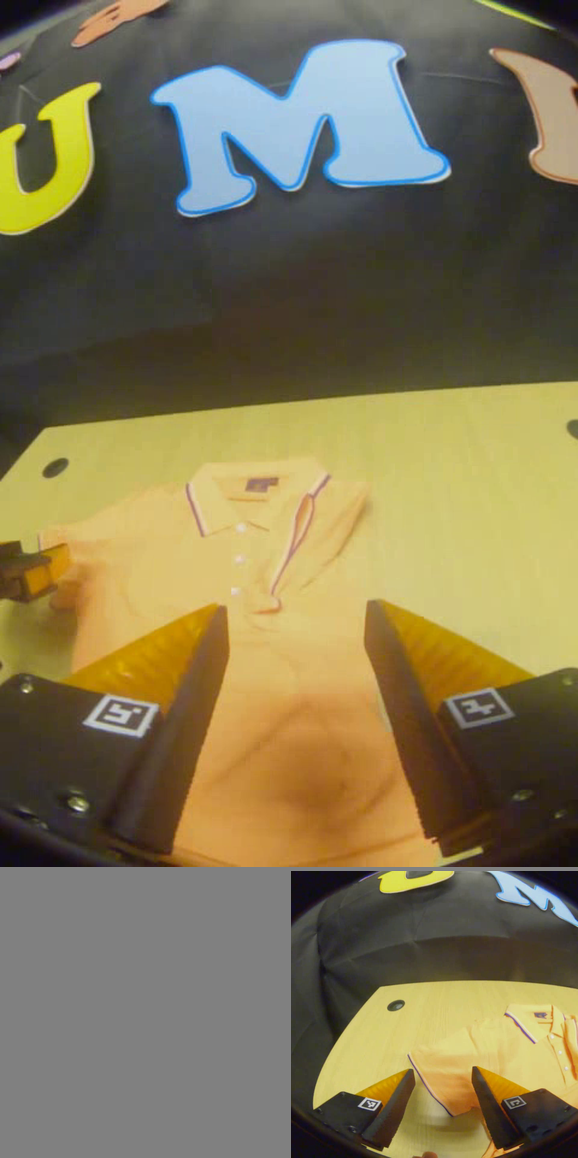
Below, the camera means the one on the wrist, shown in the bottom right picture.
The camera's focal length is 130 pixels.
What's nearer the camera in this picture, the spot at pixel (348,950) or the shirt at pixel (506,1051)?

the shirt at pixel (506,1051)

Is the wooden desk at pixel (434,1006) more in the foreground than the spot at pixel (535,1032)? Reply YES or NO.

NO

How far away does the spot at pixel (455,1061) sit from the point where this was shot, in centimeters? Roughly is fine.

21 centimeters

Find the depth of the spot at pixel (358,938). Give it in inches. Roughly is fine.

15 inches

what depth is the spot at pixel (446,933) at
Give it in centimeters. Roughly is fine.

34 centimeters

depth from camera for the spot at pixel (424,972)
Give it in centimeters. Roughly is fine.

46 centimeters

